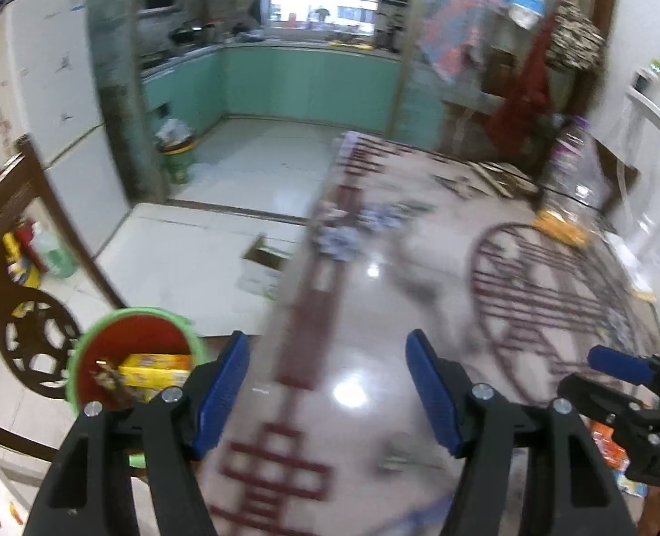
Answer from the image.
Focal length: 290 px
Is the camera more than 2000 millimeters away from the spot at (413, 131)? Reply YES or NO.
NO
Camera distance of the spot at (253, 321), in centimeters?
~113.2 centimeters
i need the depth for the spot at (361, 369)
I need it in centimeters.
~29.2 centimeters
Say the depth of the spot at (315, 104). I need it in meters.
~2.309 meters
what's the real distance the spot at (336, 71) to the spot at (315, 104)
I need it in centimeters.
~37.1 centimeters
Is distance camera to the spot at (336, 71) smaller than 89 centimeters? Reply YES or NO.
NO
